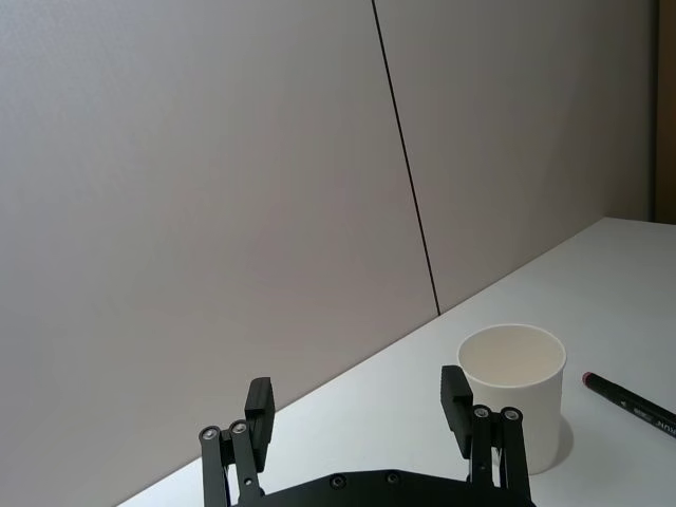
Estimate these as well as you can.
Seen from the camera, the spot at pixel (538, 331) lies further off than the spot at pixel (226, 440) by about 0.21 metres.
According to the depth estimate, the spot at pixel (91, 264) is 0.40 metres from the camera.
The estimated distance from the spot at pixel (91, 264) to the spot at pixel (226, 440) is 0.32 metres.
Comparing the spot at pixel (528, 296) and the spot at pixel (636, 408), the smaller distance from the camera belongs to the spot at pixel (636, 408).
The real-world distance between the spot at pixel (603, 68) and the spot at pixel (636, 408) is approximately 0.59 metres.
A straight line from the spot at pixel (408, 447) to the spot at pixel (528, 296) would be 0.32 metres long.
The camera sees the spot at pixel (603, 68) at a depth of 0.71 metres.
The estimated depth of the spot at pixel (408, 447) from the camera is 0.43 metres.
